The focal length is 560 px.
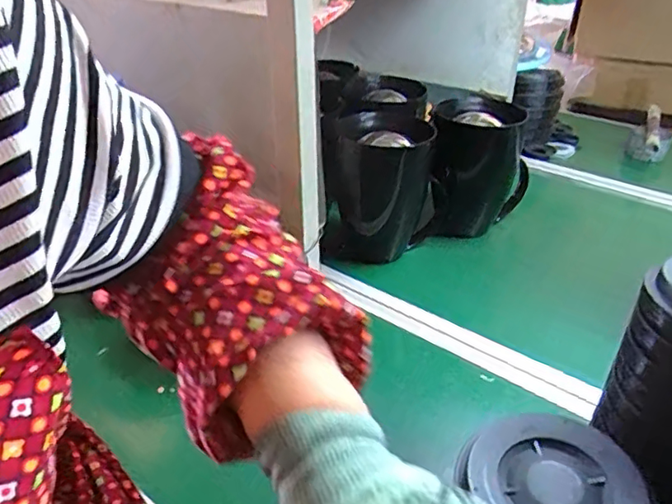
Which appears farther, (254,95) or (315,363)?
(254,95)

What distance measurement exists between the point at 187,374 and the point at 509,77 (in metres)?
0.940

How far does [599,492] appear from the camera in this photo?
1.171 ft

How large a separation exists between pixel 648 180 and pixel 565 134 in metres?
0.185

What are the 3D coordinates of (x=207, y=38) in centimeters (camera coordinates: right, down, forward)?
(-16.0, -26.6, 70.0)

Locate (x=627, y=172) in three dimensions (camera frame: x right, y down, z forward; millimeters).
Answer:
(598, -162, 1140)

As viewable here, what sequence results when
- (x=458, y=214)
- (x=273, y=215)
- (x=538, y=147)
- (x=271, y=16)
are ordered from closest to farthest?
(x=273, y=215), (x=271, y=16), (x=458, y=214), (x=538, y=147)

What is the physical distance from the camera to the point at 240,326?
0.287 meters

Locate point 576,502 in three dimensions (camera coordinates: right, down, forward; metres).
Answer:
(0.152, 0.158, 0.352)

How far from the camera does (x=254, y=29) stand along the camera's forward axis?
0.627 m

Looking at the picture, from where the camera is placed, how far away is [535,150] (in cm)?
113.9

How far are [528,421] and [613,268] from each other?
457 millimetres

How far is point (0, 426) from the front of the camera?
0.204 m

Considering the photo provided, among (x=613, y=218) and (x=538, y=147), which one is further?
(x=538, y=147)

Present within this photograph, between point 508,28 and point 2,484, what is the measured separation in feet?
3.341

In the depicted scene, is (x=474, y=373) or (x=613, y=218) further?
(x=613, y=218)

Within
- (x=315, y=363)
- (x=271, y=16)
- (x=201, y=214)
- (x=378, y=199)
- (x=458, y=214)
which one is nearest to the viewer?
(x=315, y=363)

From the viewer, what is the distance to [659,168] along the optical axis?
1087 millimetres

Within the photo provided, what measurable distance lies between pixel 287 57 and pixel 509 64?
1.955 feet

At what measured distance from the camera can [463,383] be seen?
2.032 ft

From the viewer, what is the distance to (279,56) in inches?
24.04

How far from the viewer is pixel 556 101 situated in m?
1.093

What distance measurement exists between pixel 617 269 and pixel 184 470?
610 mm
